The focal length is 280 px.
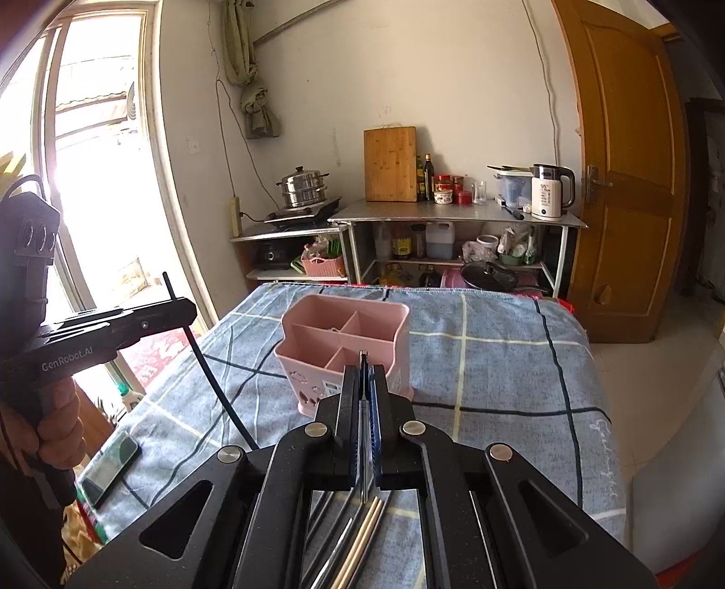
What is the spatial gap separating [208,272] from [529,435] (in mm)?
1568

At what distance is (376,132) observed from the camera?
138.0 cm

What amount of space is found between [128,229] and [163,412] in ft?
11.69

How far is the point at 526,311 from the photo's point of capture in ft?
1.57

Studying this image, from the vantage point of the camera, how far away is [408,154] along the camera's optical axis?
4.479 ft

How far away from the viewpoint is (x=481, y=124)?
118.8 cm

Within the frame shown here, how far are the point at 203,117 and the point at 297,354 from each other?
153.8 centimetres

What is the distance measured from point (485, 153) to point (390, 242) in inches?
30.18

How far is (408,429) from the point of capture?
7.8cm

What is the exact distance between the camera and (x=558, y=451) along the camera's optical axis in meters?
0.24

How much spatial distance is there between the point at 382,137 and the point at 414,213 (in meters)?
0.56

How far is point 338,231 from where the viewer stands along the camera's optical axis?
1272mm

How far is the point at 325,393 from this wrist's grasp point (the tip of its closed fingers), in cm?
20.6

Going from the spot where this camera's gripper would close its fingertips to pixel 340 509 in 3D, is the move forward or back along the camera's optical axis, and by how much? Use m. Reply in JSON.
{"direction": "forward", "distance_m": 0.110}

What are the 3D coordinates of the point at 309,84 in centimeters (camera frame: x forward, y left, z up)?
(132.4, 32.3, 137.6)

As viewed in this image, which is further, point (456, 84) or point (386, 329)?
point (456, 84)

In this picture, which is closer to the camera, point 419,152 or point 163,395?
point 163,395

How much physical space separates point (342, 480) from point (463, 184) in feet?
5.30

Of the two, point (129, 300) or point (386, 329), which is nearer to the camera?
point (386, 329)

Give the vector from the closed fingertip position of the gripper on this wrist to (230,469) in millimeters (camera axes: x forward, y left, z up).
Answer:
(-69, 36, -8)

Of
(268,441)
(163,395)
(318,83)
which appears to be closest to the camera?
(268,441)

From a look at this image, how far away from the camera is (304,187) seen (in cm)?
138.1

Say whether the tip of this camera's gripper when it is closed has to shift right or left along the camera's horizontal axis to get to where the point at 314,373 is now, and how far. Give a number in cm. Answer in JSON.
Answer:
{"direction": "left", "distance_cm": 5.2}

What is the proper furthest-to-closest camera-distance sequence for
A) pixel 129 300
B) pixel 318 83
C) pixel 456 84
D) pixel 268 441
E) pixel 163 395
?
1. pixel 129 300
2. pixel 318 83
3. pixel 456 84
4. pixel 163 395
5. pixel 268 441

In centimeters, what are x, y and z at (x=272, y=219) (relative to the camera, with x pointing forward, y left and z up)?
(139.6, 47.2, 45.4)

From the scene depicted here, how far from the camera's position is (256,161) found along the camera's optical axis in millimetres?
1558

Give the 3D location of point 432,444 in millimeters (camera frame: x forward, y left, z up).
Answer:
(71, -21, -40)
